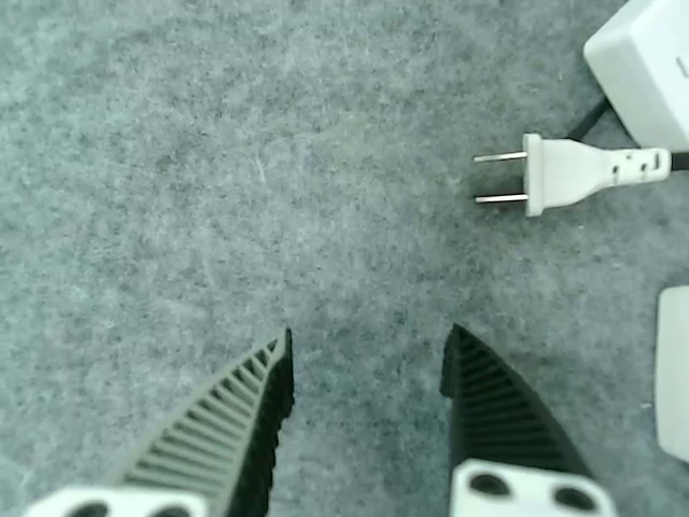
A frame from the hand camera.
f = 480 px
Judging from the image, how far is the surface at x=659, y=420 from the surface at x=38, y=375? Use millimetres. 183 millimetres
Say the depth of the surface at x=38, y=375. Use millimetres. 142 millimetres
From where this photo was taken, how far away is the surface at x=311, y=327? Use millimetres. 147 millimetres
Depth estimate for the surface at x=511, y=205, please. Use millimetres. 155 millimetres
How far off is the surface at x=584, y=186 from the surface at x=511, y=205? Use millimetres. 22 millimetres
From where this photo was taken, how far away is the surface at x=643, y=382? Use millimetres. 148 millimetres
If I drew a straight line from the surface at x=643, y=382 to the surface at x=159, y=18, how long would it be? Use millimetres. 191 millimetres
